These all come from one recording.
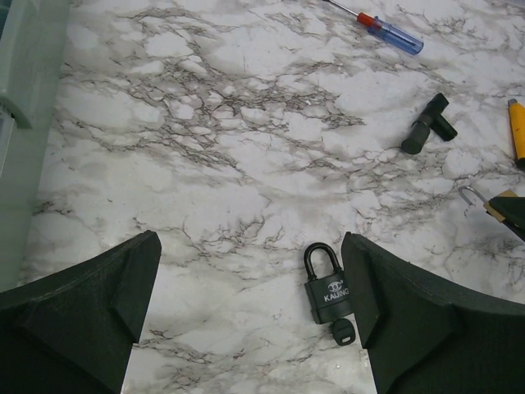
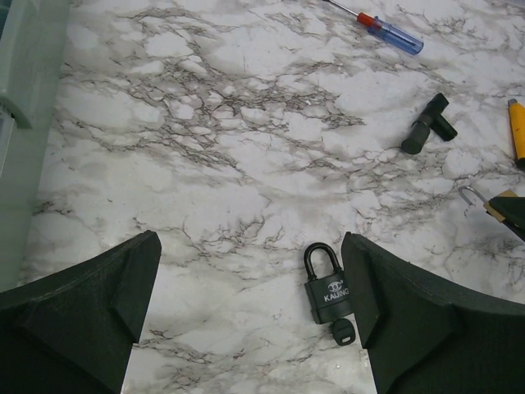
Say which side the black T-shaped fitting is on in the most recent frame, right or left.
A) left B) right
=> B
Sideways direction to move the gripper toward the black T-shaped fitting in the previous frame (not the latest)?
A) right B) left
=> A
